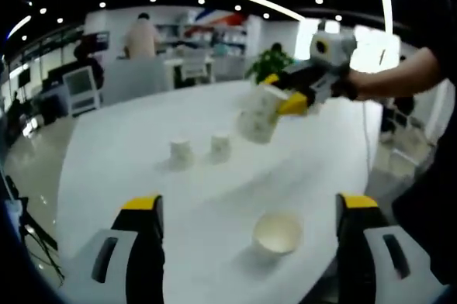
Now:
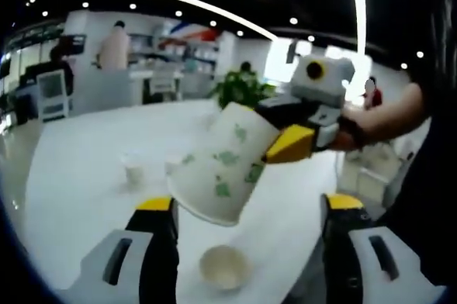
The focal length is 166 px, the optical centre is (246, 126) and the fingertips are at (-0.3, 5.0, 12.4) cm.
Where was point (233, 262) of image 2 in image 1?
[287, 224]
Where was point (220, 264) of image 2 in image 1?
[274, 227]
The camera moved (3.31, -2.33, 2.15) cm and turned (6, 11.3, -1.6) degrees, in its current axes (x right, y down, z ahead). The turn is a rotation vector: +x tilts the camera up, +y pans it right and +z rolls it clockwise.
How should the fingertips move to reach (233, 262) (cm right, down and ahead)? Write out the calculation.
In image 1: (287, 224)
Lens distortion: too large to triangulate
Depth ≈ 17.7 cm
Right of the camera ≈ -1.9 cm
Down from the camera ≈ 19.4 cm
Offset = (right, down, depth) - fingertips = (-1.9, 19.4, 17.7) - (-0.3, 5.0, 12.4) = (-1.6, 14.4, 5.3) cm
Between the fingers? no
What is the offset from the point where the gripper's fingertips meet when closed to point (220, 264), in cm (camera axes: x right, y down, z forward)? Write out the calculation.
In image 1: (274, 227)
Lens distortion: too large to triangulate
Depth ≈ 17.0 cm
Right of the camera ≈ -3.6 cm
Down from the camera ≈ 19.3 cm
Offset = (right, down, depth) - fingertips = (-3.6, 19.3, 17.0) - (-0.3, 5.0, 12.4) = (-3.3, 14.3, 4.6) cm
Between the fingers? no
